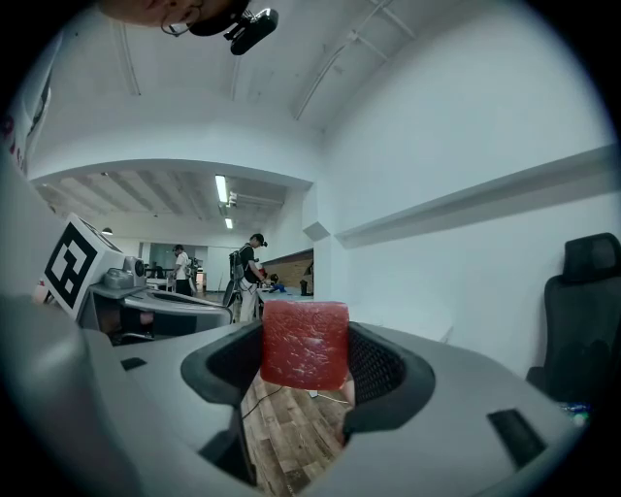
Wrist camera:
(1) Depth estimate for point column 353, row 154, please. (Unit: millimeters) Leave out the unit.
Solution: 1257
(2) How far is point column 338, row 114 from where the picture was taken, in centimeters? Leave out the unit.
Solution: 148.2
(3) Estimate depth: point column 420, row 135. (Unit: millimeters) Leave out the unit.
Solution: 663
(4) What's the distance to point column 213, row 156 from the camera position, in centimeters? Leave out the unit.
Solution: 118.2
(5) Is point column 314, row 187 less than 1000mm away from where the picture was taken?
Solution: nope
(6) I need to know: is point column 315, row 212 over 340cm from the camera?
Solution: nope
